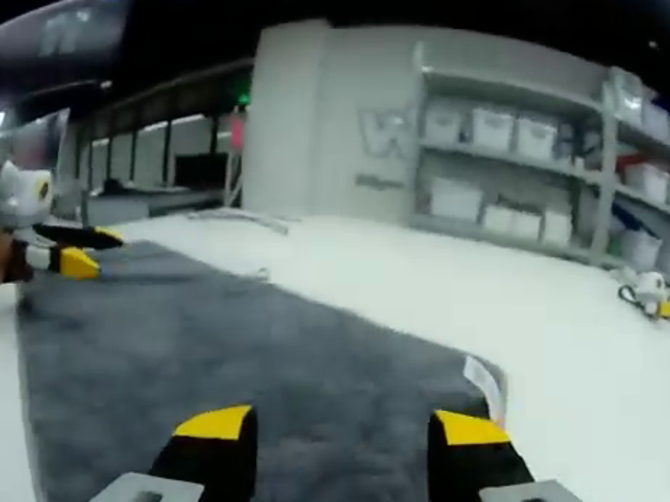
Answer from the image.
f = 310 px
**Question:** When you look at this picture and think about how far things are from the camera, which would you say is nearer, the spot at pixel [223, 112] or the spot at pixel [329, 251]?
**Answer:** the spot at pixel [329, 251]

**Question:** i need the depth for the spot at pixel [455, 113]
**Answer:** approximately 239 cm

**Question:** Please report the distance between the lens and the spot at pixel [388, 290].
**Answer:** approximately 45 cm

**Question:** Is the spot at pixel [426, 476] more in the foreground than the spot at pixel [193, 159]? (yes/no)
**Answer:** yes

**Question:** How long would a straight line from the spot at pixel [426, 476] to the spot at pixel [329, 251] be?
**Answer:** approximately 55 cm

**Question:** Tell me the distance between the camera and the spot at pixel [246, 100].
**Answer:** approximately 363 cm

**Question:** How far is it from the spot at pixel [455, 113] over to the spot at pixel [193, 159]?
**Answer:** approximately 325 cm

